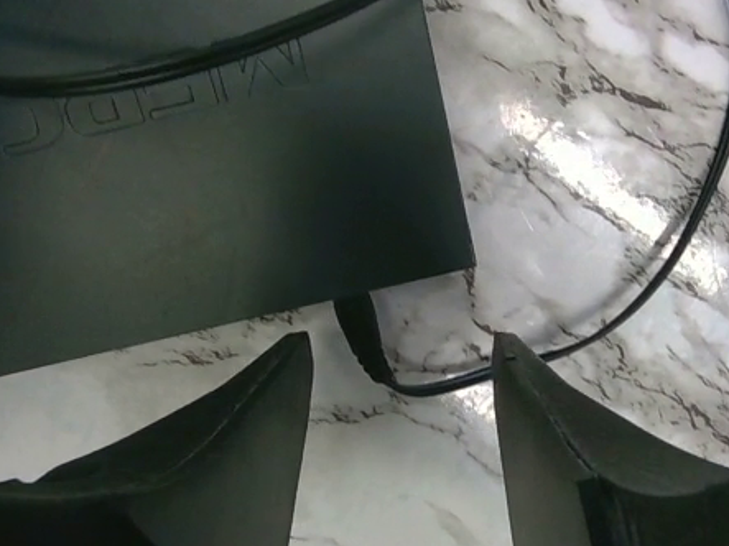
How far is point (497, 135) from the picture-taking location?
0.492 feet

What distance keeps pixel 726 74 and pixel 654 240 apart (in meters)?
0.043

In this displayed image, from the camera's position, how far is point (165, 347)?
16.8 cm

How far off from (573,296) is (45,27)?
0.423 ft

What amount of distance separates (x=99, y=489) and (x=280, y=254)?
2.83 inches

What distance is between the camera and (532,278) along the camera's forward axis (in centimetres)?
16.0

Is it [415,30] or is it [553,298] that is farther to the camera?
[553,298]

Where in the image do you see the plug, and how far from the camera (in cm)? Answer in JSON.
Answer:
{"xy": [361, 329], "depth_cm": 15.7}

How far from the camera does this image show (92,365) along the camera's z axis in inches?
6.69

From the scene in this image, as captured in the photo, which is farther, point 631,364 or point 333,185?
point 631,364

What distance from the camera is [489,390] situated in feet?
0.557

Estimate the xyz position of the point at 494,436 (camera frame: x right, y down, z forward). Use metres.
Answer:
(0.036, 0.045, 0.174)

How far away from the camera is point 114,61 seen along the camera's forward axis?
0.124 metres

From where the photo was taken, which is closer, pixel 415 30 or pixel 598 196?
pixel 415 30

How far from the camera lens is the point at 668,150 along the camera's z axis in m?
0.150

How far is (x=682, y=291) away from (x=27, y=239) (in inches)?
5.98

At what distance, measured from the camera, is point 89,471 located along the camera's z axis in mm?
77

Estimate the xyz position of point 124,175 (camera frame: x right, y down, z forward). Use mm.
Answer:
(-46, -19, 130)
